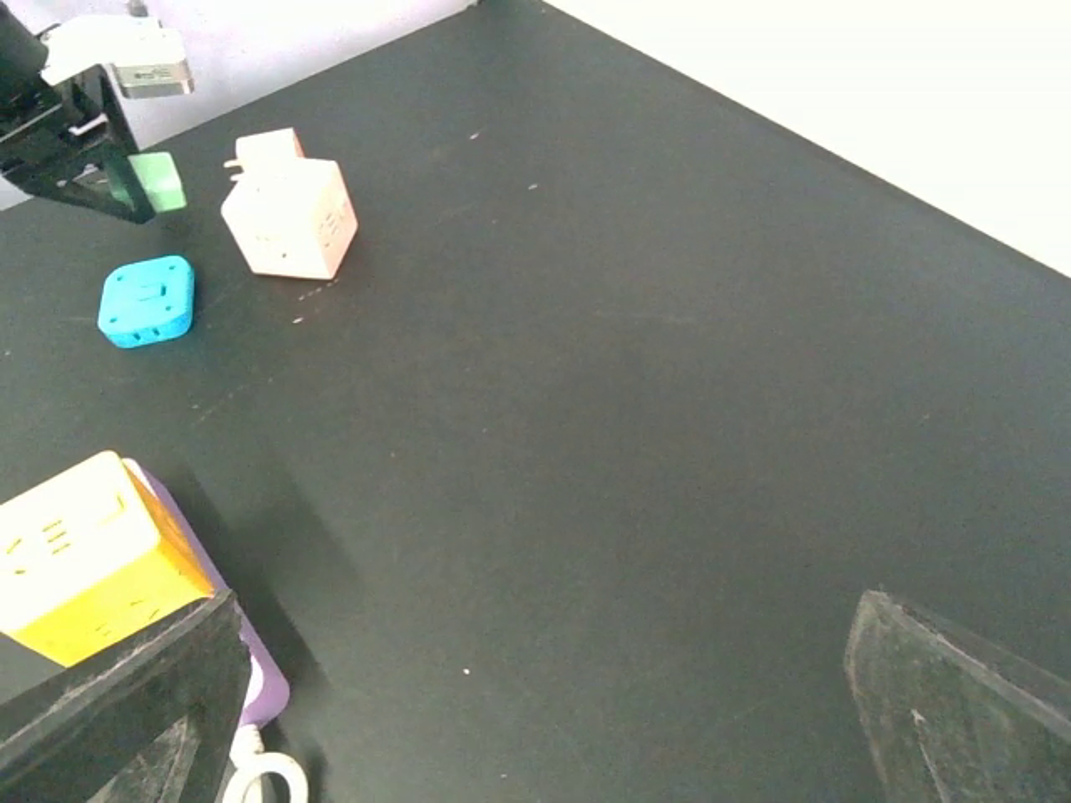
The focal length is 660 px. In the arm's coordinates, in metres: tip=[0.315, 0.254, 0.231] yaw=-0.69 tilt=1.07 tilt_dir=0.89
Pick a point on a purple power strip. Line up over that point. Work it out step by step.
Purple power strip: pixel (270, 690)
Where the gripper would land: (555, 787)
Gap right in the image ≈ -0.123 m
Gap up in the image ≈ 0.035 m
Image right, in the arm's axes = (cos(yaw), sin(yaw)) = (cos(-0.69), sin(-0.69)) = (0.771, -0.637)
Image up, in the arm's axes = (-sin(yaw), cos(yaw)) = (0.637, 0.771)
Move = gap right · image right + gap up · image up = -0.123 · (0.771, -0.637) + 0.035 · (0.637, 0.771) = (-0.073, 0.105) m
New position = tip + move = (0.315, 0.254) + (-0.073, 0.105) = (0.242, 0.359) m
Distance to move = √((-0.073)² + 0.105²) = 0.128 m
Lined up before the move (within 0.02 m)? 0.128 ≥ 0.02, so no
